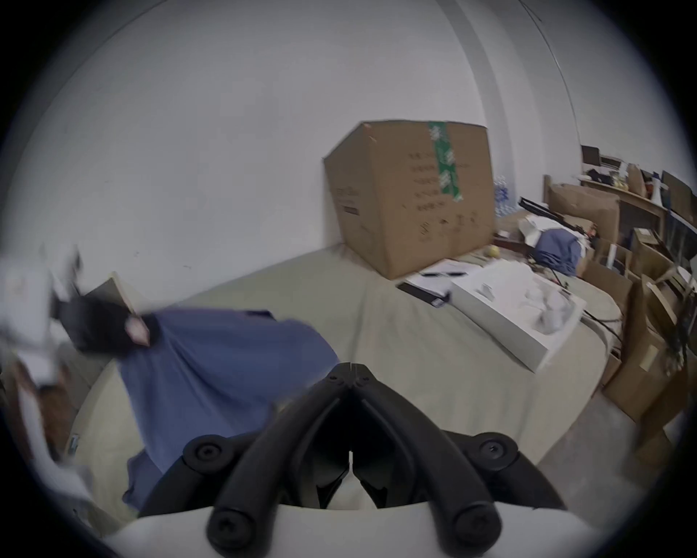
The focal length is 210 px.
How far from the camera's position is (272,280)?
886 millimetres

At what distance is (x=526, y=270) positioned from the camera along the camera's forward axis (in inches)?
14.85

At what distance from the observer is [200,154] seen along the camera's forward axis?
2.547 ft

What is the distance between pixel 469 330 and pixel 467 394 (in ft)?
0.506

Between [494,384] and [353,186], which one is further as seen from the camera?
[353,186]

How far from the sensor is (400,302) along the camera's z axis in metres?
0.537

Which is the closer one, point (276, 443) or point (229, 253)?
point (276, 443)

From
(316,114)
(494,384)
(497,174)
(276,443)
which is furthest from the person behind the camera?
(497,174)

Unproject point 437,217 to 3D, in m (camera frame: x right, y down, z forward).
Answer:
(0.295, -0.205, 0.620)

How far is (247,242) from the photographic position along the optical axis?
1036 millimetres

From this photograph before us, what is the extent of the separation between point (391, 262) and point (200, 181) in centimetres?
104.7

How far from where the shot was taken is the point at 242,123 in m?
0.787

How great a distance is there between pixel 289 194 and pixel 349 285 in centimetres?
65.9

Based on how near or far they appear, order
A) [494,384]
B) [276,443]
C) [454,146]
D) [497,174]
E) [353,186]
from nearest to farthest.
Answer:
1. [276,443]
2. [494,384]
3. [454,146]
4. [353,186]
5. [497,174]

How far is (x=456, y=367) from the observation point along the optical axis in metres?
0.316

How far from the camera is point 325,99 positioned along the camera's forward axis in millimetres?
852

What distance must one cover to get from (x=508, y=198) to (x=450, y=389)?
1.734 meters

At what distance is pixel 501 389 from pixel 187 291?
143.8 centimetres

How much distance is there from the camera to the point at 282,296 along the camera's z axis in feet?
2.356

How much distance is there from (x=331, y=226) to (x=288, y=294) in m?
0.569

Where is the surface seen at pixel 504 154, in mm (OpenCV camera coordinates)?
(1290, -1032, 1172)

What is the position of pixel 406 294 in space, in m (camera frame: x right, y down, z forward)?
(0.162, 0.041, 0.564)

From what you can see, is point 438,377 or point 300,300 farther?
point 300,300
